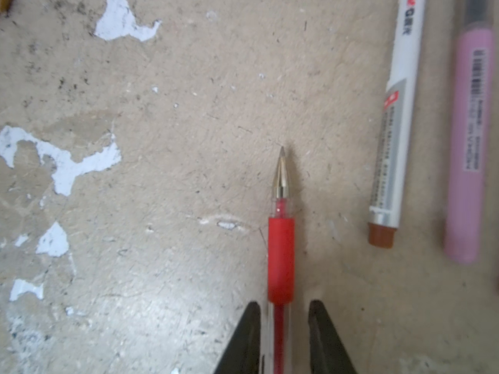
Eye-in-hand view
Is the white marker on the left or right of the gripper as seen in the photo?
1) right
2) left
1
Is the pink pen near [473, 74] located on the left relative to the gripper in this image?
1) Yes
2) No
2
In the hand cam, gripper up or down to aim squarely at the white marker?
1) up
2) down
1
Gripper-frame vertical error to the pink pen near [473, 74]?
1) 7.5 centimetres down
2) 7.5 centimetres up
2
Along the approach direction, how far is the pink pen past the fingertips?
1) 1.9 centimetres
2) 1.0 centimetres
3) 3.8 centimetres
3
